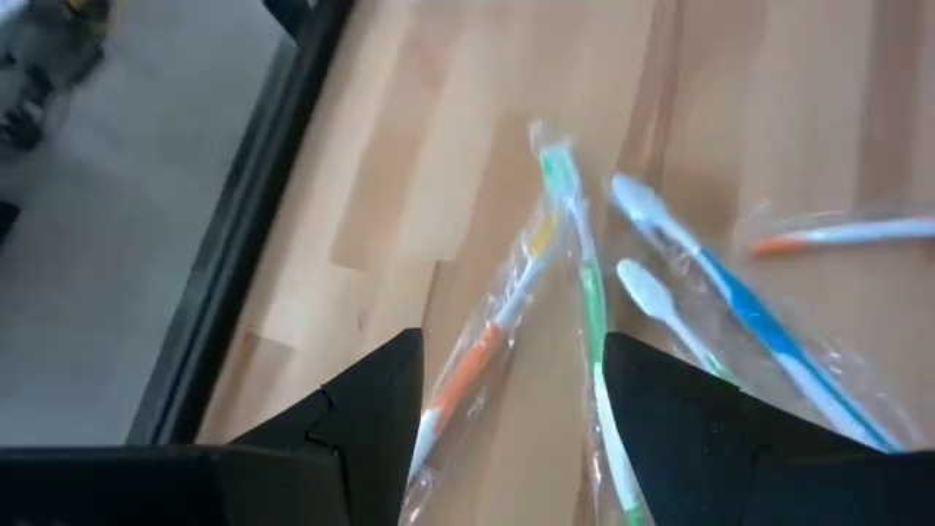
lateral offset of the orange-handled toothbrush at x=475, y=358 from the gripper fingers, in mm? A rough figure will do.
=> 9 mm left
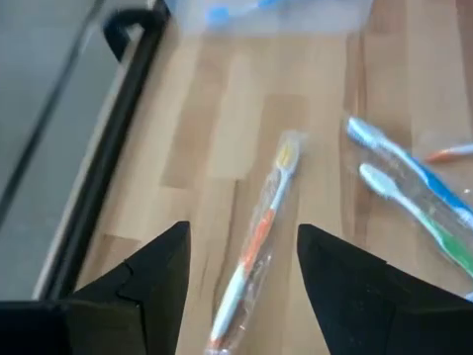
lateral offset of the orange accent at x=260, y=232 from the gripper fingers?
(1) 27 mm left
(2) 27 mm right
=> (2)
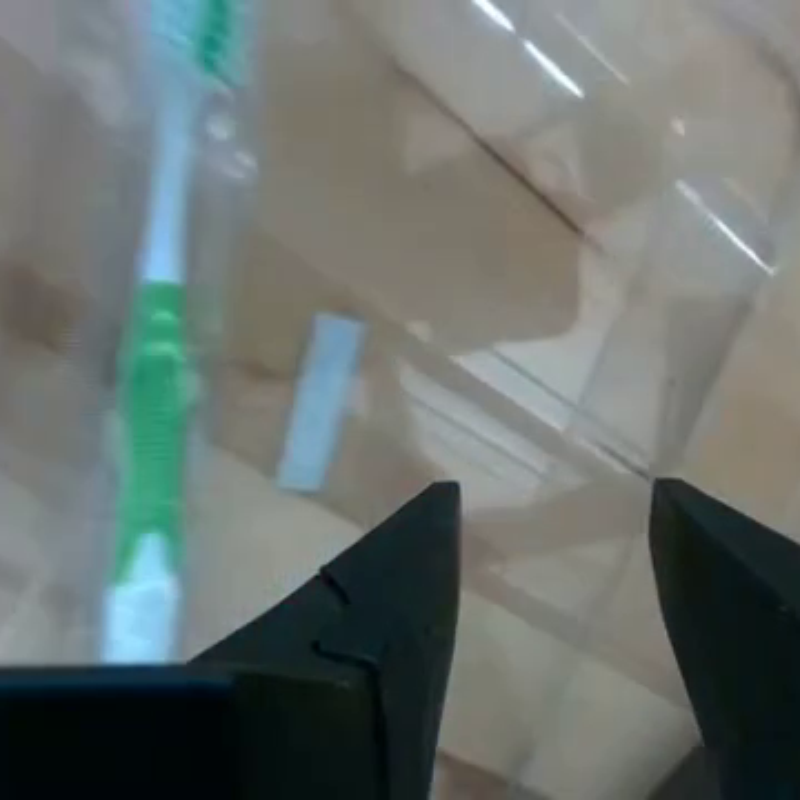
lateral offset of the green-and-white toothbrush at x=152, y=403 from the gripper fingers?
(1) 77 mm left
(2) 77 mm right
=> (1)
